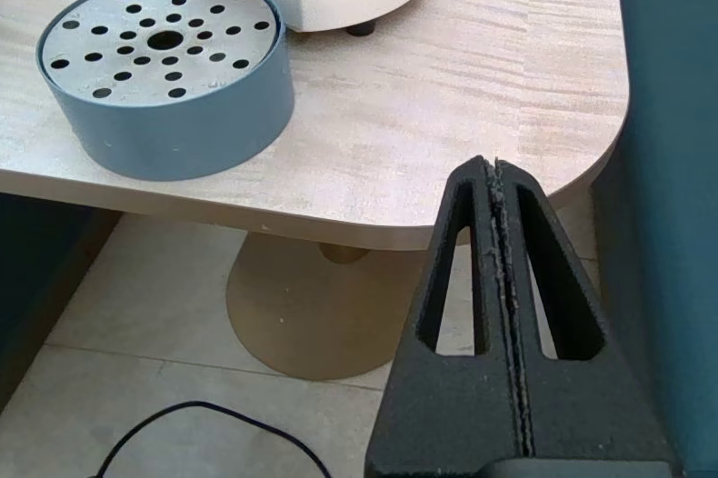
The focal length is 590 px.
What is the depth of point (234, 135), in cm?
29.1
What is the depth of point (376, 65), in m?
0.37
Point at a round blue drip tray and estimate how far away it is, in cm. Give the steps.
Position in the image: (166, 70)
Endpoints: (53, 95), (288, 59)
Size in pixels = sqrt((288 - 53)**2 + (95 - 59)**2) = 238 px
Physical size ~ 10.9 cm
Depth = focal length * physical size / size in pixels = 590 * 10.9 / 238 = 27.0 cm
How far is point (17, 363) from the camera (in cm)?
93.7
